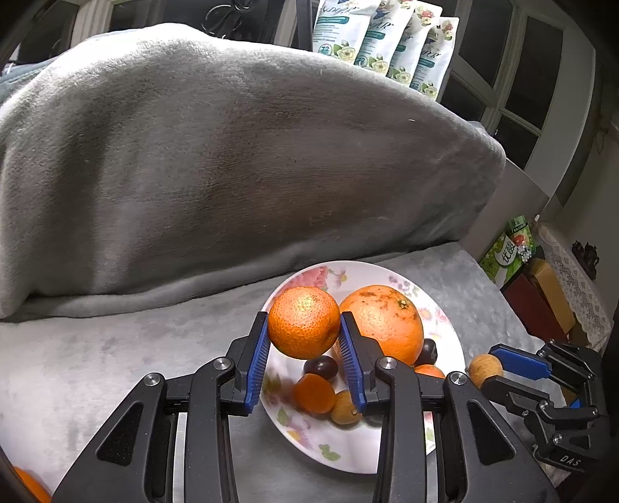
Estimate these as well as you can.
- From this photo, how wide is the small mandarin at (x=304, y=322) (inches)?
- 1.3 in
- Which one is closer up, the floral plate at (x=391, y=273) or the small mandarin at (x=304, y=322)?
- The small mandarin
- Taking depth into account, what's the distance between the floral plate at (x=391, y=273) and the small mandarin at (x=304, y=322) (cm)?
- 15.0 cm
